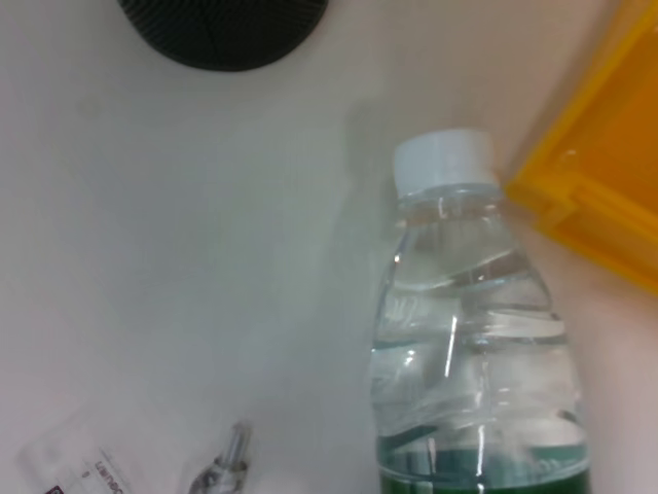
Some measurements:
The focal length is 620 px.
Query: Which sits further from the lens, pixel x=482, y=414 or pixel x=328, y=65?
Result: Pixel x=328, y=65 is the farther one.
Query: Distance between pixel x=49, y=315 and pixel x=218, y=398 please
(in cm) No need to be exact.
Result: Best guess: 6 cm.
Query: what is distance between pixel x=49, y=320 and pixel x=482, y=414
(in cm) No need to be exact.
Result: They're about 14 cm apart.
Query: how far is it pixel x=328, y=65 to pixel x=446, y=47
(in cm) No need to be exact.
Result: Close to 4 cm.
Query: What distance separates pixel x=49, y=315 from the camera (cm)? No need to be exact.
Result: 21 cm or so.
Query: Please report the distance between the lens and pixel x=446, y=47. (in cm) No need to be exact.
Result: Around 23 cm.
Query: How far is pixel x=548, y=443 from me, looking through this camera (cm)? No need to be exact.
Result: That's 16 cm.
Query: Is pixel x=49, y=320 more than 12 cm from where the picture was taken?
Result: yes
